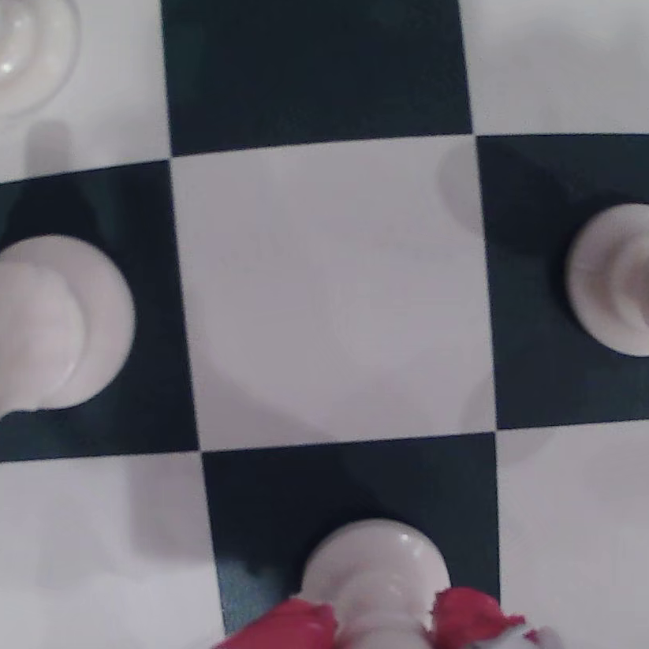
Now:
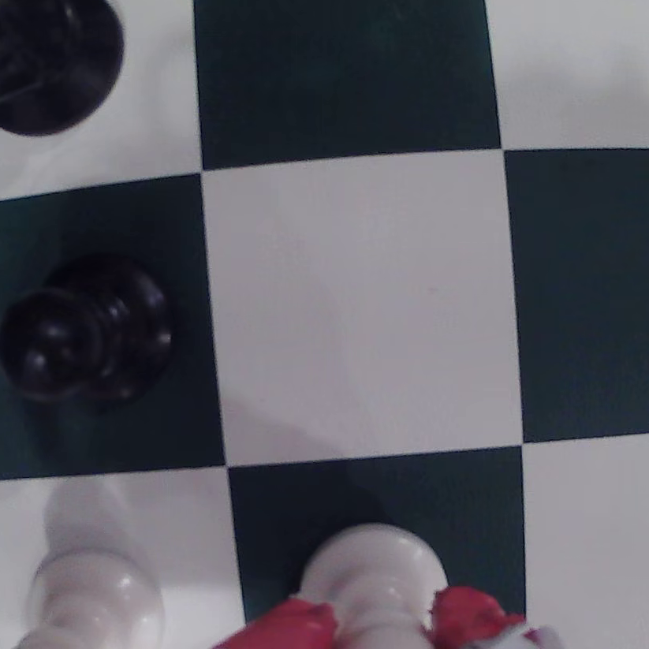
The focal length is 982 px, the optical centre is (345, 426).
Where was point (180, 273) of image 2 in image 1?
moved
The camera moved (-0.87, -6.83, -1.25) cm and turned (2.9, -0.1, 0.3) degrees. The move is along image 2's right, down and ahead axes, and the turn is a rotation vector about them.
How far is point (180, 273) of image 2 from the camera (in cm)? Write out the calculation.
In image 1: it moved, so can't triangulate
Depth ≈ 11.7 cm
